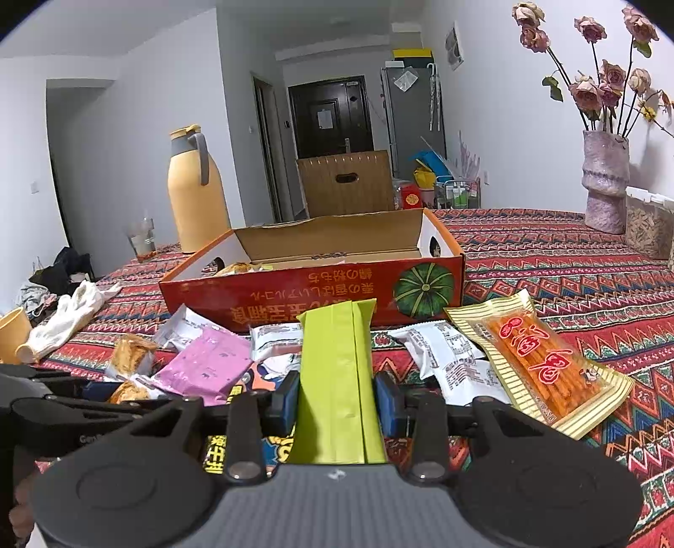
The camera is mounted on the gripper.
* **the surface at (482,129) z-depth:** 1642 mm
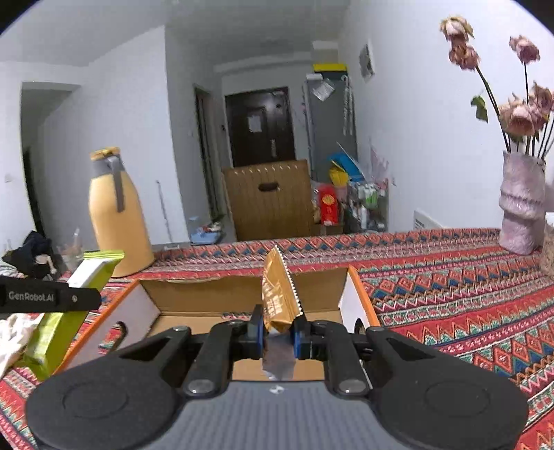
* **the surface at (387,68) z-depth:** 1362 mm
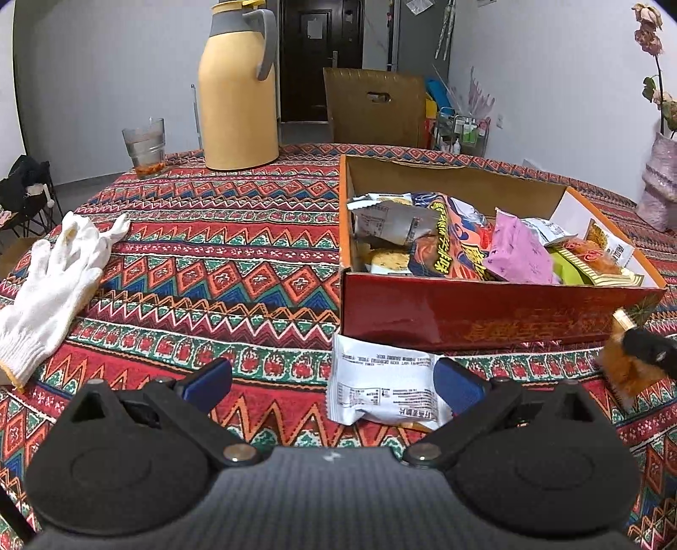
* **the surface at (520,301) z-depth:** 182 mm
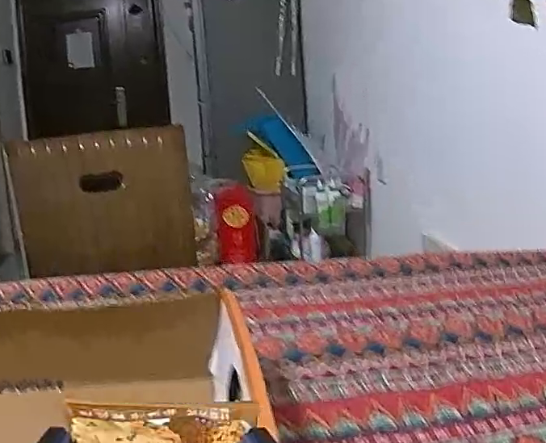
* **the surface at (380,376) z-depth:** 459 mm
